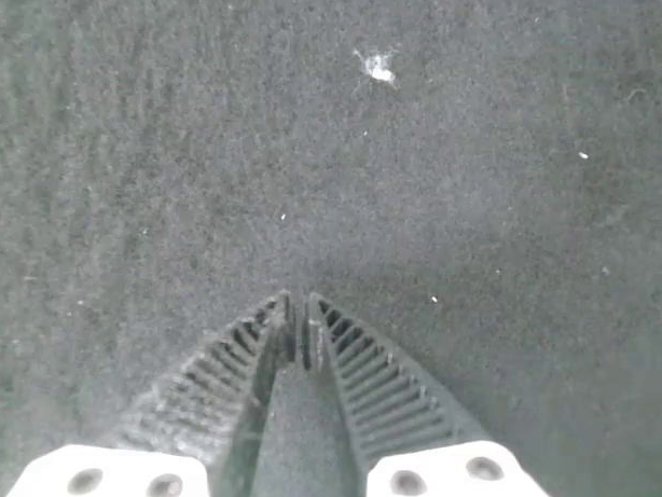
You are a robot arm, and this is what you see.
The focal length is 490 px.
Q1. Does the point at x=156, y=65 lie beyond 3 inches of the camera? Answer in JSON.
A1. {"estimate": true}

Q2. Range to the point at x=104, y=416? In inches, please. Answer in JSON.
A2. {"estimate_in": 5.2}

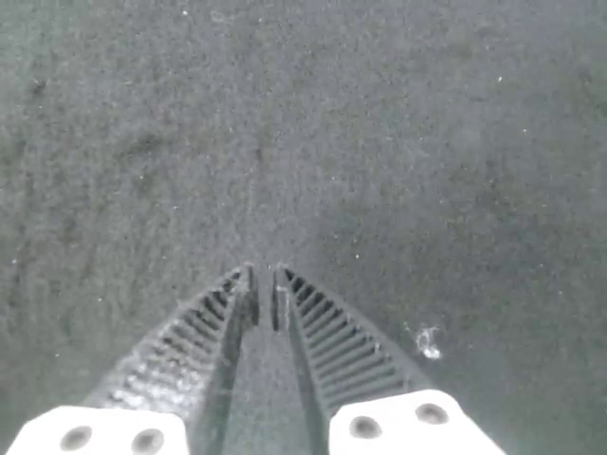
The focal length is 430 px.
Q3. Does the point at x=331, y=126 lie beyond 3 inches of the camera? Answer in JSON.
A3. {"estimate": true}

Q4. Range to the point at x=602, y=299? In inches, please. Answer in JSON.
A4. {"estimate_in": 5.6}

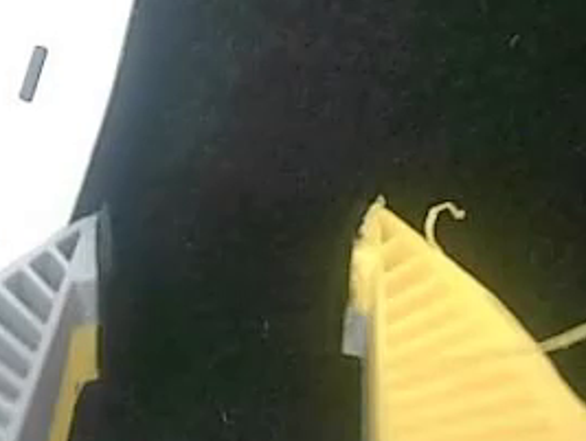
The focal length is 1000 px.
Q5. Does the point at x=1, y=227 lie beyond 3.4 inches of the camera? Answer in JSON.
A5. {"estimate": true}

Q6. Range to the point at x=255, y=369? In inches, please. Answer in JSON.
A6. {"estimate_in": 5.5}

